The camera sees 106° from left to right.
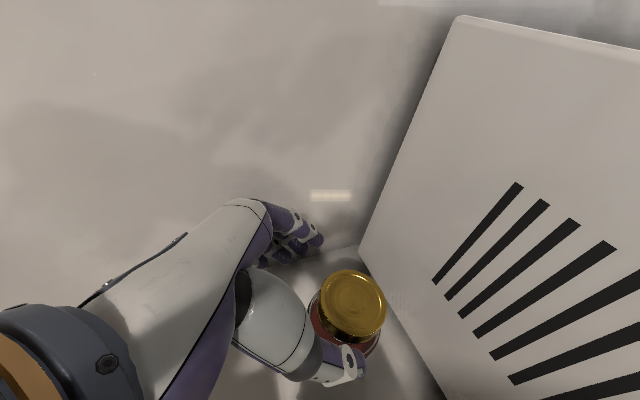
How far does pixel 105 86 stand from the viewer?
0.14m

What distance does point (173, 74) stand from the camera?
149mm

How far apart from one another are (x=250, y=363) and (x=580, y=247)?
0.27m

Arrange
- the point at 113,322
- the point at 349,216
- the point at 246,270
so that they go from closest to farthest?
the point at 113,322, the point at 246,270, the point at 349,216

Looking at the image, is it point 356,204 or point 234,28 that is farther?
point 356,204

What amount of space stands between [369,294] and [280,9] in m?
0.22

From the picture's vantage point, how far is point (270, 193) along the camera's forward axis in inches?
9.58

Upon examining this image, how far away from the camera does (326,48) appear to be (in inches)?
6.84

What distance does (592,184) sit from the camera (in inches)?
4.78

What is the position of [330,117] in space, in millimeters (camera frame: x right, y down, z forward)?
(9, -72, 212)

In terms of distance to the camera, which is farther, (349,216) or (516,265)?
(349,216)

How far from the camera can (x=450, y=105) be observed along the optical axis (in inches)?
7.26

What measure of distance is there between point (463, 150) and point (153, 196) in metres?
0.24

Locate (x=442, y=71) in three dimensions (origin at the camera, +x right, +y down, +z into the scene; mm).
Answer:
(94, -98, 186)

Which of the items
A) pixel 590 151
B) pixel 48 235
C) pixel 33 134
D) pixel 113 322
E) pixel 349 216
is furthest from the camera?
pixel 349 216

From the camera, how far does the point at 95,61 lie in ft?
0.43

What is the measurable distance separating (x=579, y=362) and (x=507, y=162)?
4.70 inches

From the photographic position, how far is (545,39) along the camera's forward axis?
13.0 cm

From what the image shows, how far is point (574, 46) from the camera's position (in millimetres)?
120

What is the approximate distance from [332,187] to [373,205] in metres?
0.08

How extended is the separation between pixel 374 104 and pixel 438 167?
3.13 inches

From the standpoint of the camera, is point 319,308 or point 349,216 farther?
point 349,216

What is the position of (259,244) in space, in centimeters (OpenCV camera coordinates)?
(-2.9, 2.1, 11.6)
